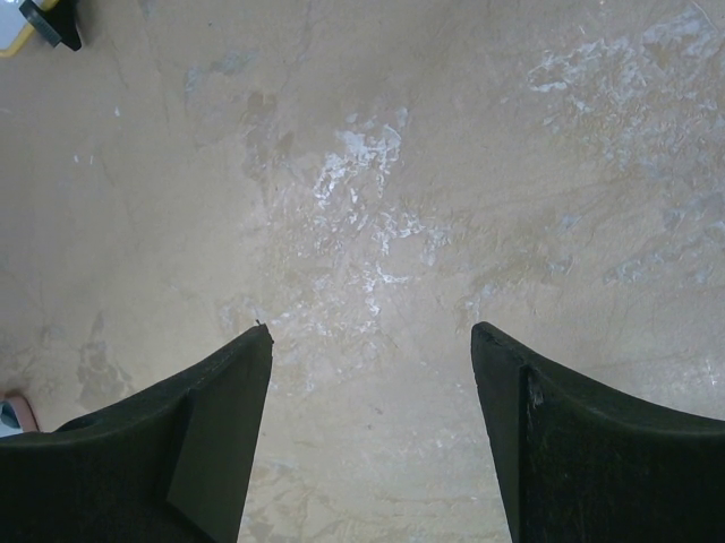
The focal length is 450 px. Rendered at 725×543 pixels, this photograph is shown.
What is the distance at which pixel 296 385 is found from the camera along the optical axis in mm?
322

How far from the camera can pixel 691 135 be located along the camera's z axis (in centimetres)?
19.6

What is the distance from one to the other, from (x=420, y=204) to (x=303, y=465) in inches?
8.41

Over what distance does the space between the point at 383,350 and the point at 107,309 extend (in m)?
0.281

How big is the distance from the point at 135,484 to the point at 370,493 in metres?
0.273

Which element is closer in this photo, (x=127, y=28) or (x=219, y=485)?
(x=219, y=485)

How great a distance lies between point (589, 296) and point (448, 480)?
145 millimetres

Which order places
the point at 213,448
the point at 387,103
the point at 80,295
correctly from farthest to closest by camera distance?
the point at 80,295, the point at 387,103, the point at 213,448

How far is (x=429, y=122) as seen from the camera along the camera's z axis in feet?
0.812

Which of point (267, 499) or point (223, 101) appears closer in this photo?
point (223, 101)

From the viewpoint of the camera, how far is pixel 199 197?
0.333m

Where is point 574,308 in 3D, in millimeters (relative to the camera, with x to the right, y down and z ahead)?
(107, 16, 230)

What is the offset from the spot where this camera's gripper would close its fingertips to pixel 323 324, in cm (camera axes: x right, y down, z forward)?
(-3.0, 1.6, 15.3)

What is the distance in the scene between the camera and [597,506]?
0.220 ft

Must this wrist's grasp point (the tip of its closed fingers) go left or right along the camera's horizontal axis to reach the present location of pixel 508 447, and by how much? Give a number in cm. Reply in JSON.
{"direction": "right", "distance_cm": 3.6}

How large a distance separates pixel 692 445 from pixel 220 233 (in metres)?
0.323

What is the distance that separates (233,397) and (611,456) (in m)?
0.085

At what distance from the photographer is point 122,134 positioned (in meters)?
0.359

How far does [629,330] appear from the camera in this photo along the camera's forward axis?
22.1 centimetres

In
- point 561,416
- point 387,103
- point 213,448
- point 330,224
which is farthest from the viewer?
point 330,224

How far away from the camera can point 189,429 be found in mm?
86

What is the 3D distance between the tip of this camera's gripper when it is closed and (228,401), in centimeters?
5.6

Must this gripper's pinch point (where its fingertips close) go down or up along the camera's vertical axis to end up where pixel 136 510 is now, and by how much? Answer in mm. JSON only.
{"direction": "down", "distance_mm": 20}

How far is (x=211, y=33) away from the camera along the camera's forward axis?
30.3 cm

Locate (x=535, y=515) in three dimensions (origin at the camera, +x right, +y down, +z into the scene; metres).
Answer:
(0.035, 0.050, 0.092)

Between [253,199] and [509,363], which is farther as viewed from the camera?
[253,199]

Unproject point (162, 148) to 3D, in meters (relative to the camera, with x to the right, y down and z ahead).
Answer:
(-0.161, -0.100, 0.342)
